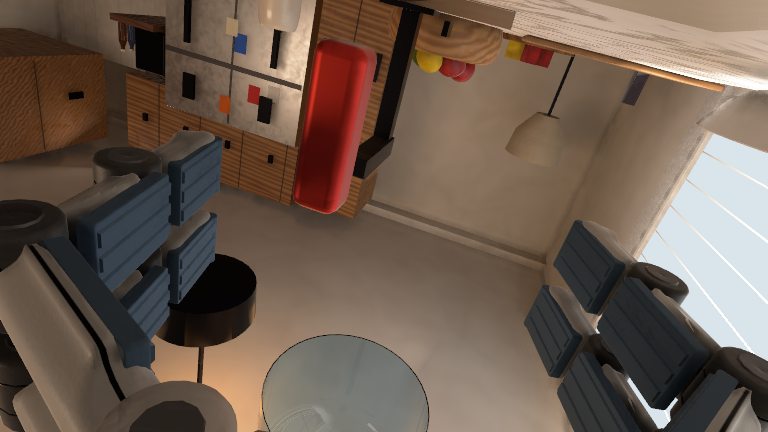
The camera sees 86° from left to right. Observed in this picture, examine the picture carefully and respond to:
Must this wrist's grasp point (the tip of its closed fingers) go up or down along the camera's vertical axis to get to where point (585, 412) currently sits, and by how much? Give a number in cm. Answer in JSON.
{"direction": "down", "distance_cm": 4.7}

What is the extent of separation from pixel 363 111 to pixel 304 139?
0.020 metres

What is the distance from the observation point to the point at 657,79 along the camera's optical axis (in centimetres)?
277.7

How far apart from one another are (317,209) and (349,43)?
5.0 cm

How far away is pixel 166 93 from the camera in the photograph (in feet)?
11.580

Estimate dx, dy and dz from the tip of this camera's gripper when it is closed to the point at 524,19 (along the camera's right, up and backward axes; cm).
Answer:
(21.9, 31.8, -50.6)

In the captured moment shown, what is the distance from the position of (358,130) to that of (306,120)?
0.016 m

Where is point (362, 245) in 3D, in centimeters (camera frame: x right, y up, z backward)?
(-18.5, -25.4, -357.8)

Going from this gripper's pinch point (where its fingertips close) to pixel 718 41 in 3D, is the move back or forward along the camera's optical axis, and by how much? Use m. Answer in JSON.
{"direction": "forward", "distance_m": 0.165}

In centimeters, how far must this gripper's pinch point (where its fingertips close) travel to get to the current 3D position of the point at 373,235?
363.7

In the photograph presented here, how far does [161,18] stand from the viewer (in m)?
3.711

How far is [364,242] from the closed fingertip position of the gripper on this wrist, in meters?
3.494

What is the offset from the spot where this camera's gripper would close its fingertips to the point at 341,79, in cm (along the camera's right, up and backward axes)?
(-1.3, 4.6, 3.4)

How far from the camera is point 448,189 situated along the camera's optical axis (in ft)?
13.199

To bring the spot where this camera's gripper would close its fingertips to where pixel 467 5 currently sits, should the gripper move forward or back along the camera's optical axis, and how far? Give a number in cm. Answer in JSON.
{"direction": "forward", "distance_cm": 50.0}

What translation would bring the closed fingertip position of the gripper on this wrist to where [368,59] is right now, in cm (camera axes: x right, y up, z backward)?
(-0.6, 5.1, 3.4)

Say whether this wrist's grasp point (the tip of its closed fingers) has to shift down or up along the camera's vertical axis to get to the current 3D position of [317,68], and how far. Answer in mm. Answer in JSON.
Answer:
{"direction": "up", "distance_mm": 49}

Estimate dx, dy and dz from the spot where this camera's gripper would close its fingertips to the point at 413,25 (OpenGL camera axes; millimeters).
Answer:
(94, 628, -1205)

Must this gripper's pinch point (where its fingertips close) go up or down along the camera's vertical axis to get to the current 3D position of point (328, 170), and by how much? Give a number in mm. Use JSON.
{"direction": "up", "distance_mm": 22}

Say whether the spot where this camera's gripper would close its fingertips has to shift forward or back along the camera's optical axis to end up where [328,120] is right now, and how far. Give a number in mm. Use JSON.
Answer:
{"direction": "back", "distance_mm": 29}
